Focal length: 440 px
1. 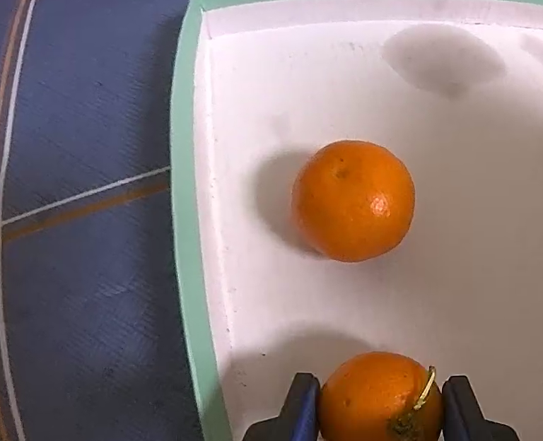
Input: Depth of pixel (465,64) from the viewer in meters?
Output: Its depth is about 0.176 m.
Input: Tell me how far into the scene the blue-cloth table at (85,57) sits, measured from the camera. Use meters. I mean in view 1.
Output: That's 0.193 m.
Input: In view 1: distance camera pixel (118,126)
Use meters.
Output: Roughly 0.175 m from the viewpoint.
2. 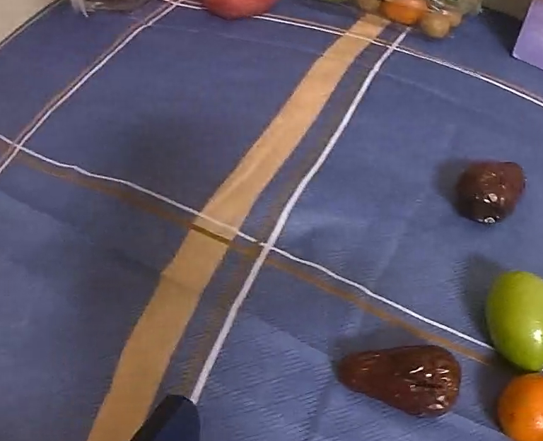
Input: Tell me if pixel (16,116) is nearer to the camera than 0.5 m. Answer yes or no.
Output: yes
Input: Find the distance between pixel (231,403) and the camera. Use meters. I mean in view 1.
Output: About 0.126 m.
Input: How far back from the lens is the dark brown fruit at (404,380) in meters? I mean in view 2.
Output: Around 0.166 m.
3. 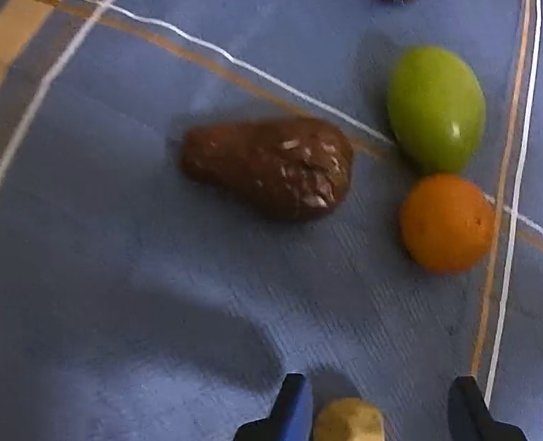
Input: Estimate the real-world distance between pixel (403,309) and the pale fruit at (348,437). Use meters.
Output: Estimated: 0.052 m.
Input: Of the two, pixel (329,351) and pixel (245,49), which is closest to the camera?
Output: Going with pixel (329,351).
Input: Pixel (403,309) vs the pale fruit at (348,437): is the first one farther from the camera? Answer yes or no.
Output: yes
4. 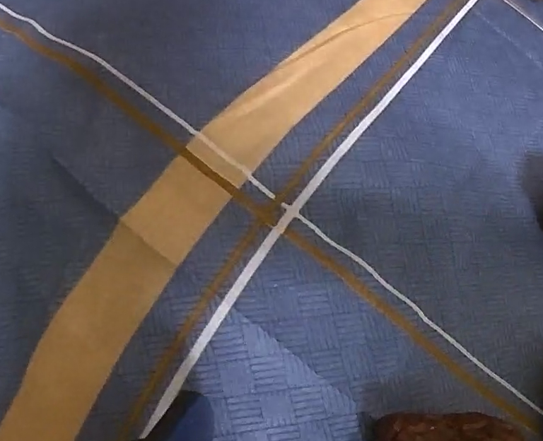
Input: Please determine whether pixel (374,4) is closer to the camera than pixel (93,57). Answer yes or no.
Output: no
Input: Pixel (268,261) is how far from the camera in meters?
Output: Looks like 0.143 m.
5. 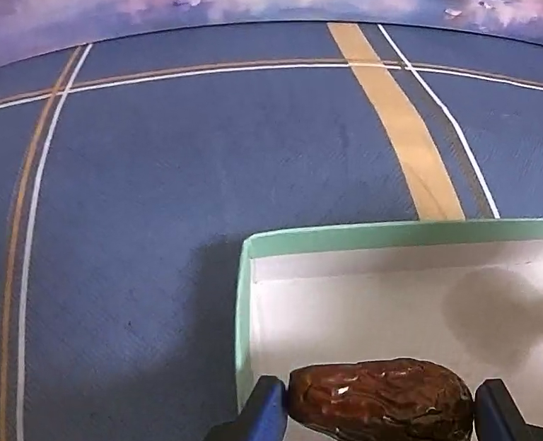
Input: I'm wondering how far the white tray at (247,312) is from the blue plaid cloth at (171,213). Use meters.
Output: ~0.074 m
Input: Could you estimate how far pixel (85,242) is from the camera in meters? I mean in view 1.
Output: Roughly 0.157 m.
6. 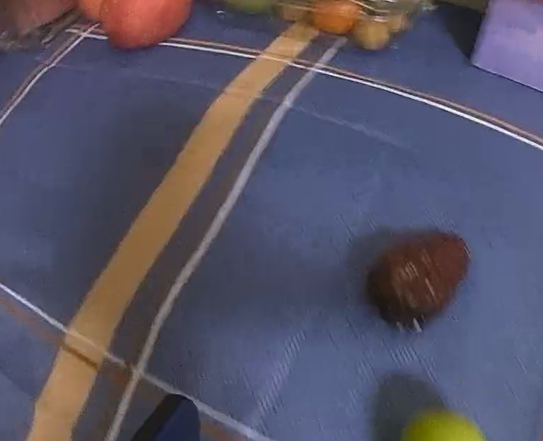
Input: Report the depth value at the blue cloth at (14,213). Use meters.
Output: It's about 0.244 m away.
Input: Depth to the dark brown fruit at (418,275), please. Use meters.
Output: The dark brown fruit at (418,275) sits about 0.169 m away.
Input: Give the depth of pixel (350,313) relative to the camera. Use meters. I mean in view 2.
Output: About 0.210 m from the camera.
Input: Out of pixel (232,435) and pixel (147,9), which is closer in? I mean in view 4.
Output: Pixel (232,435) is closer.
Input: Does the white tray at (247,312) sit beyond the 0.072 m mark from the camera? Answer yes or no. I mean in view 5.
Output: yes
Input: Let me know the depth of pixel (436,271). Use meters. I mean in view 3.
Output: The camera is 0.140 m from pixel (436,271).
